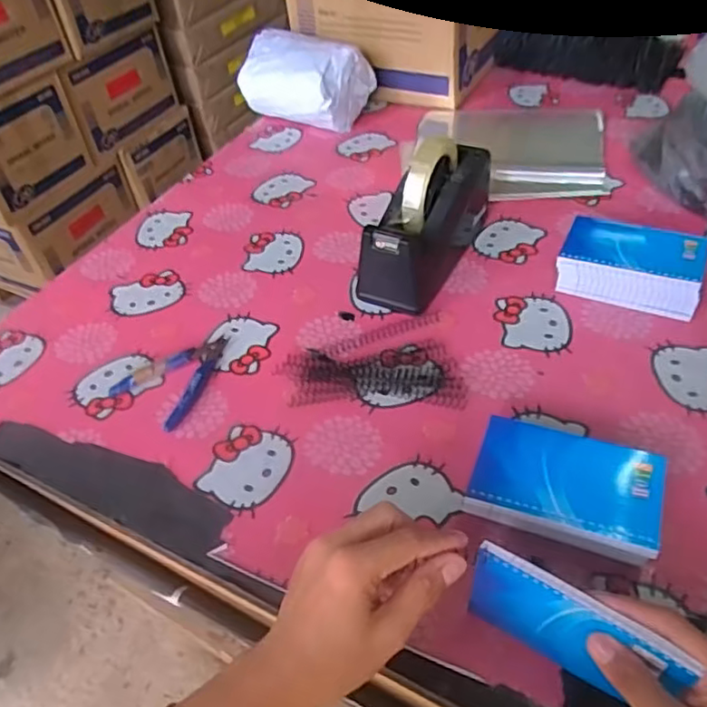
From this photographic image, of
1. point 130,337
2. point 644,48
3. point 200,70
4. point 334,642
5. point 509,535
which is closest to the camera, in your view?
point 334,642

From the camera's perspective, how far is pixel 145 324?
0.709 m

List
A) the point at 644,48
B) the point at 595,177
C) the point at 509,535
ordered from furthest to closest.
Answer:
the point at 644,48 > the point at 595,177 > the point at 509,535

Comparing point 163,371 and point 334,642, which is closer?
point 334,642

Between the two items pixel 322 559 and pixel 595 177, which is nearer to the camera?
pixel 322 559

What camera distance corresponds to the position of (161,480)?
543mm

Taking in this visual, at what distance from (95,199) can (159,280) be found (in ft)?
5.087

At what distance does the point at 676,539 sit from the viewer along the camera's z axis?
1.543ft

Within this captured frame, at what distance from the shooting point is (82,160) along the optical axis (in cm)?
202.5

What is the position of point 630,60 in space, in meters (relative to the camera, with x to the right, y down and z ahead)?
(0.443, -0.469, 1.016)

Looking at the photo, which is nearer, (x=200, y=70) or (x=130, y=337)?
(x=130, y=337)

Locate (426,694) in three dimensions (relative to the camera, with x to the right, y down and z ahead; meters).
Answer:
(0.048, 0.225, 0.420)

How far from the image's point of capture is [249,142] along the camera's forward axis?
1.015m

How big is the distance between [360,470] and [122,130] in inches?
78.12

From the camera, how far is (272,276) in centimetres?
74.6

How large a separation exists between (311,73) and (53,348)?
54.4 centimetres

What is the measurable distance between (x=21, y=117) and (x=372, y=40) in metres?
1.280

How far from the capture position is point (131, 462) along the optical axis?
1.838 feet

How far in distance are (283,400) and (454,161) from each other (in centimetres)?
32.7

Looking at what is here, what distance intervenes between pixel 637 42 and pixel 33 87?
1.605 meters

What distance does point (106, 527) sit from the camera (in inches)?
20.74

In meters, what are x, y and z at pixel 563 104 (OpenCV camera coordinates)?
(0.330, -0.392, 1.000)

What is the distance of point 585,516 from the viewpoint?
17.43 inches
